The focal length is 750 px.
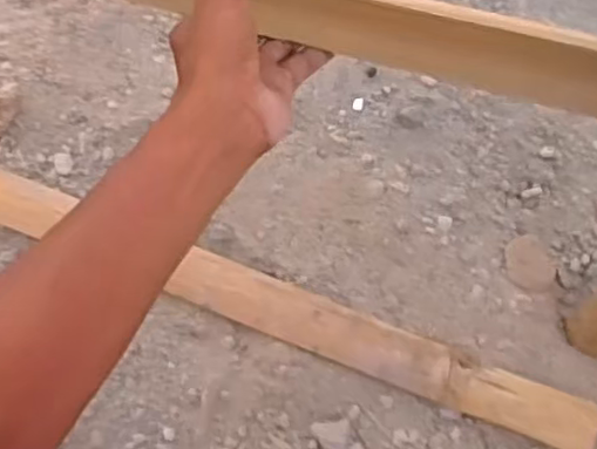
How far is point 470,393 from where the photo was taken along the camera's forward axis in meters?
0.643

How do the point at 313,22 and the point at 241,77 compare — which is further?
the point at 313,22

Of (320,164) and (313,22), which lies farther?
(320,164)

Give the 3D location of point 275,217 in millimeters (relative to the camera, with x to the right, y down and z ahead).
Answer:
(-23, -7, 719)

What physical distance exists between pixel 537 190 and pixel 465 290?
0.423 ft

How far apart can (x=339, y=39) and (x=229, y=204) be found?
0.271 metres

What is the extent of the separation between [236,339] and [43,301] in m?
0.356

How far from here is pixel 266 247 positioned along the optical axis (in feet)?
2.330

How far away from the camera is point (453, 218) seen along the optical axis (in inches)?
28.15

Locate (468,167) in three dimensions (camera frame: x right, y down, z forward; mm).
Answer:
(167, -56, 735)

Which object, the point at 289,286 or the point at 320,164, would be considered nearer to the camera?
the point at 289,286

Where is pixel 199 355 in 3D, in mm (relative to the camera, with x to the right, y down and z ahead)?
(-87, 116, 660)

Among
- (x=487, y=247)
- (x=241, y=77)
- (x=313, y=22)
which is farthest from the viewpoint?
(x=487, y=247)

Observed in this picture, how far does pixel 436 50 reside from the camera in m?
0.482

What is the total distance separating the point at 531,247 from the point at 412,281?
12.1 centimetres

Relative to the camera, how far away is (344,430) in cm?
63.6

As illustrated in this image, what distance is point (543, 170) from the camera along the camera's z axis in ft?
2.437

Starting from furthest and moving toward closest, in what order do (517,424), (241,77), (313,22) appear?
(517,424) → (313,22) → (241,77)

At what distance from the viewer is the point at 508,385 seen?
2.067 feet

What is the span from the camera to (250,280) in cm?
67.1

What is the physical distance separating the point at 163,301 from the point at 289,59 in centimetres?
30.3

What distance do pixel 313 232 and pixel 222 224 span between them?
8.7cm

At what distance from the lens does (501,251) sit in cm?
70.8
